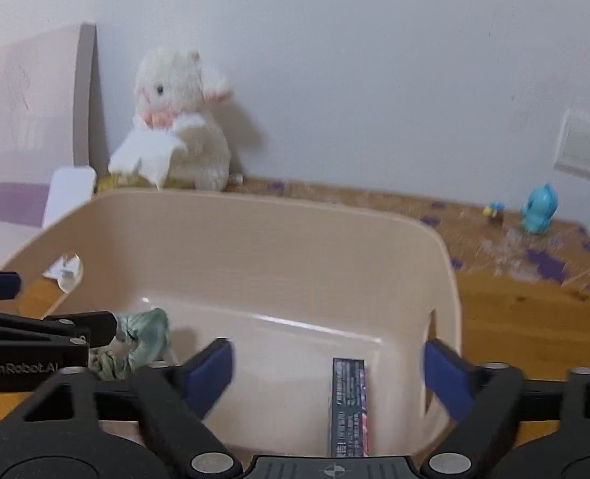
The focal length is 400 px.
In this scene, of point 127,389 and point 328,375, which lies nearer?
point 127,389

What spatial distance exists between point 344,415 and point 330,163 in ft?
1.469

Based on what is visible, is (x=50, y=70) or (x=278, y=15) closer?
(x=278, y=15)

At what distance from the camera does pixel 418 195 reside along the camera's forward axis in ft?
2.017

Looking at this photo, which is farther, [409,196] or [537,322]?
[409,196]

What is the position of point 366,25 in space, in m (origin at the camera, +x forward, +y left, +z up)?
(0.509, -0.095, 0.305)

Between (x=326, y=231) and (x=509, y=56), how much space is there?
0.403 meters

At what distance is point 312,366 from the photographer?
12.54 inches

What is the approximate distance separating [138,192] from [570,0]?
604mm

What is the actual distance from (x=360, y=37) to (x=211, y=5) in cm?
23.9

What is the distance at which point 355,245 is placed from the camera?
1.060 feet

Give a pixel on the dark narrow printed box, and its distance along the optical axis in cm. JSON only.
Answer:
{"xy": [349, 405], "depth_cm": 25.7}

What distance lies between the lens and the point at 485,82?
500 mm

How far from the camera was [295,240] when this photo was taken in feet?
1.095

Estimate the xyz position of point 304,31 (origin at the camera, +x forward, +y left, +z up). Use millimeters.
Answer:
(536, -8, 305)

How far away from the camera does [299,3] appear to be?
51.7 centimetres

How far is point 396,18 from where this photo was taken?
49.2 cm

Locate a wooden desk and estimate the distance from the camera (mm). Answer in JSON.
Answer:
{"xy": [525, 306], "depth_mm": 378}

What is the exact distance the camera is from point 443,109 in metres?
0.538
